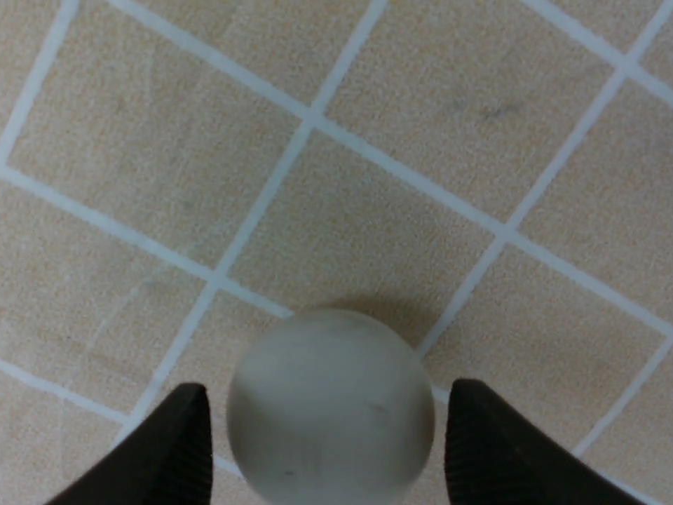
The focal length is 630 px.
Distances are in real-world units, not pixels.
The distance from pixel 254,55 to pixel 498,261 is 6.6 centimetres.
The distance from pixel 46,246 to pixel 465,481 is 9.2 centimetres.
The distance from pixel 613,74 to pixel 519,186 is 2.8 centimetres.
